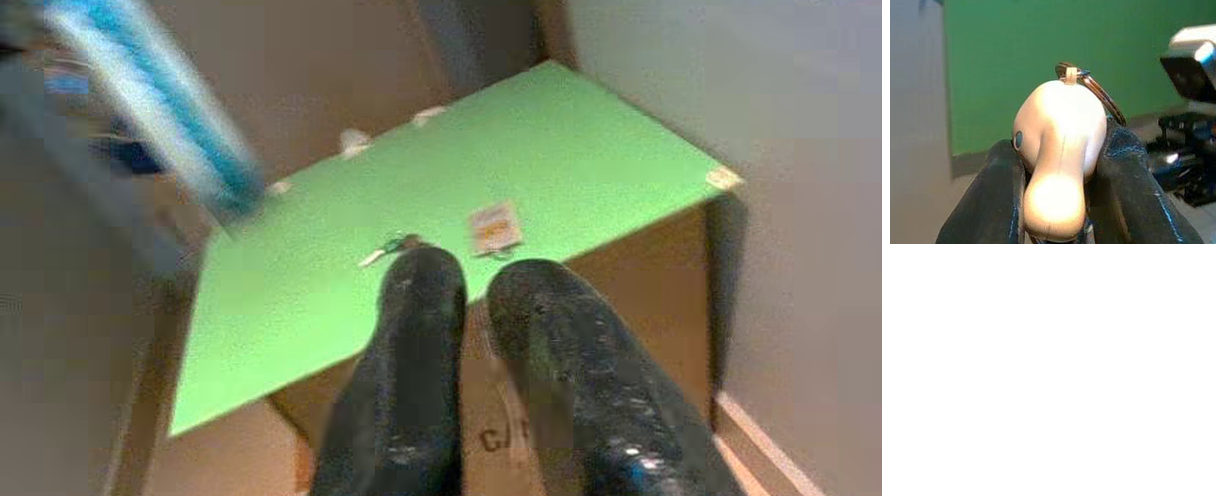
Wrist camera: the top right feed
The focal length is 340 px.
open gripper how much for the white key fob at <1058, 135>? 0.9 inches
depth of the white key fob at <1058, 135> 3.1 inches
